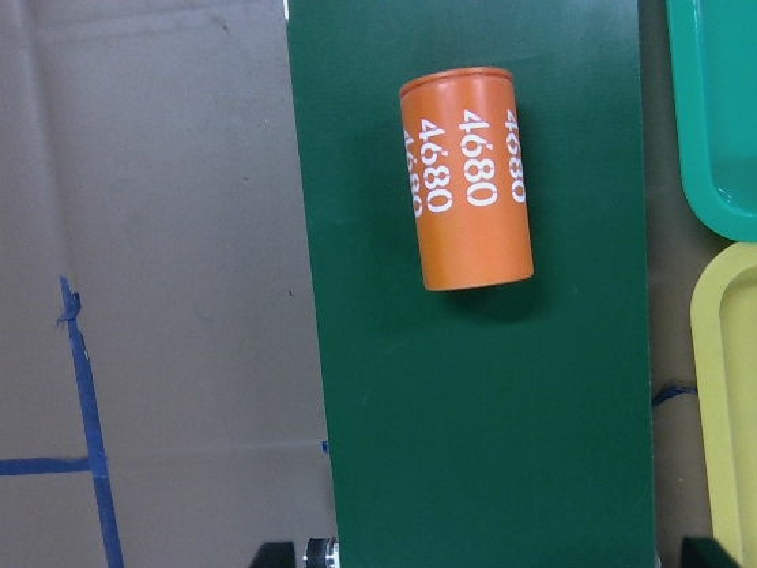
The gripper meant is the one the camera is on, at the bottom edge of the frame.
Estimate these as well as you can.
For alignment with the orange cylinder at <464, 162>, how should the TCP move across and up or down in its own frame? left: 0.3 cm, then up: 11.2 cm
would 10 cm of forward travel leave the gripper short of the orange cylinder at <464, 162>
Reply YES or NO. NO
